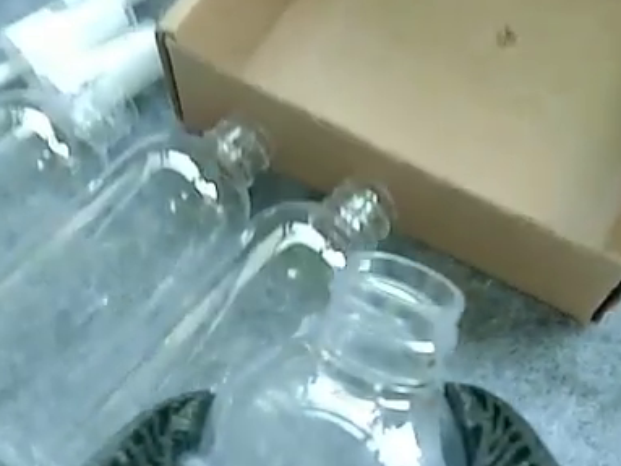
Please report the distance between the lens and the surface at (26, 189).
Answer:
238 millimetres
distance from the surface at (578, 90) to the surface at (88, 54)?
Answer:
166 millimetres
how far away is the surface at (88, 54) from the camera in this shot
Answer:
243 millimetres
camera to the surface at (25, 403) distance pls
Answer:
204 millimetres
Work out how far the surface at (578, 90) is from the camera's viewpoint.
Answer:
256 millimetres
